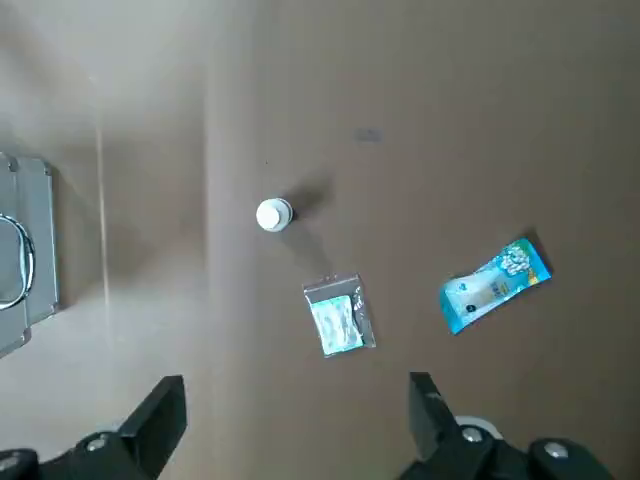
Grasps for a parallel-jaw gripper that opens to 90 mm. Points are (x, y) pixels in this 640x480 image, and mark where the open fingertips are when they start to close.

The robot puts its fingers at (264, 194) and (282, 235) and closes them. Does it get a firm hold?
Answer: Yes

